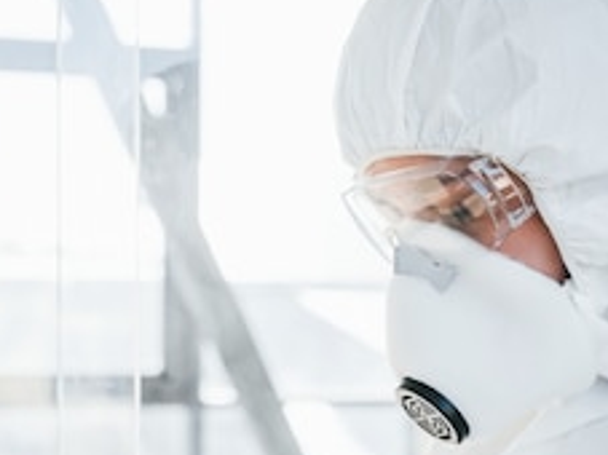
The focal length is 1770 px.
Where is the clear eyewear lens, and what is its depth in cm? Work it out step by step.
Position in the image: (440, 202)
Endpoints: (346, 202), (526, 196)
Size in the image = sqrt((526 - 346)**2 + (202 - 196)**2) = 180 px
Physical size ~ 9.6 cm
Distance from the camera = focal length * physical size / size in the image = 1770 * 9.6 / 180 = 94.4 cm
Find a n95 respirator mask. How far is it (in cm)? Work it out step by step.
Position in the image: (480, 335)
Endpoints: (395, 263), (561, 397)
Size in the image = sqrt((561 - 395)**2 + (397 - 263)**2) = 213 px
Physical size ~ 11.3 cm
Distance from the camera = focal length * physical size / size in the image = 1770 * 11.3 / 213 = 93.9 cm
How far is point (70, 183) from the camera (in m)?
1.235
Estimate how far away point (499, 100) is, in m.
0.900
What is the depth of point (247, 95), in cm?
135.6
